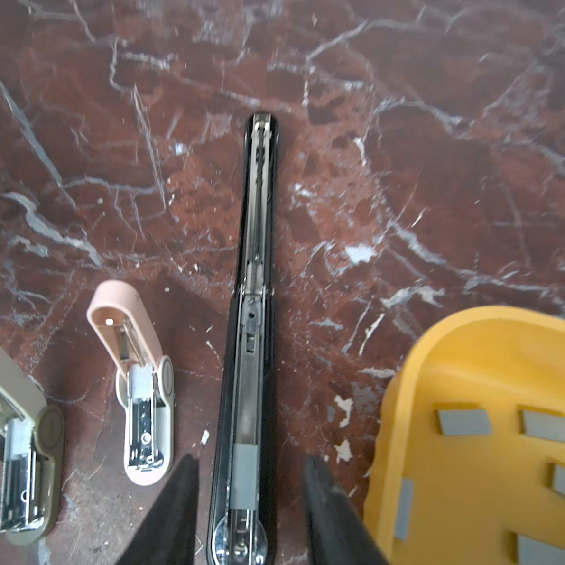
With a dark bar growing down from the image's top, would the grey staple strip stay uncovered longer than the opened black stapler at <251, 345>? Yes.
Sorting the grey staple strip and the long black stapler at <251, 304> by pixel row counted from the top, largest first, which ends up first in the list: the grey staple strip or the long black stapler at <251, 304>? The grey staple strip.
